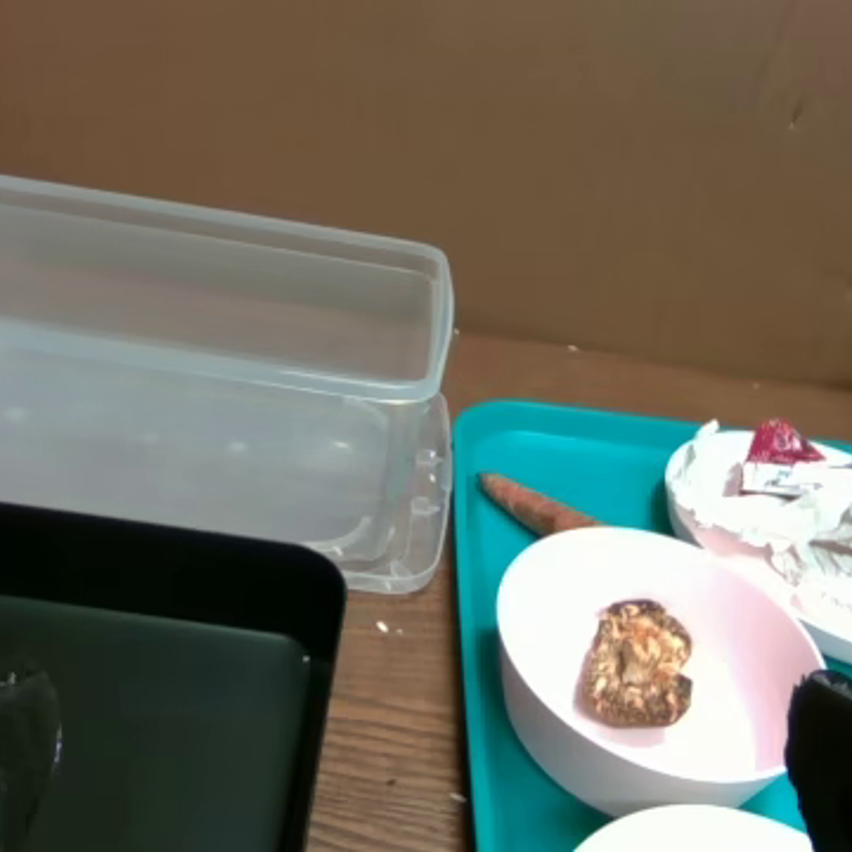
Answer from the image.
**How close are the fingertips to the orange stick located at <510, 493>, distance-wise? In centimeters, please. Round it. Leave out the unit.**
31

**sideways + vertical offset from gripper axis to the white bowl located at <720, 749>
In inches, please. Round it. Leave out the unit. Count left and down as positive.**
[-4, 6]

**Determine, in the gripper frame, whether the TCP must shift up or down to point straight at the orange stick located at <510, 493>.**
down

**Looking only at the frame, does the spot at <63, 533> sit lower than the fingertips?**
no

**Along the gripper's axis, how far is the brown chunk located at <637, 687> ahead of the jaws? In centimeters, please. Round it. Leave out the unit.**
15

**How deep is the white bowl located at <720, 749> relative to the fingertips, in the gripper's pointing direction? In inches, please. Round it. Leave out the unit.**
5

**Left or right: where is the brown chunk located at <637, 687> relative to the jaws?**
right

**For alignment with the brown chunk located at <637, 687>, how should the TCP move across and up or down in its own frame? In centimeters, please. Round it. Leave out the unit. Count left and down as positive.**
[-8, 14]

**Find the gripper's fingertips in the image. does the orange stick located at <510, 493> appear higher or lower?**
higher

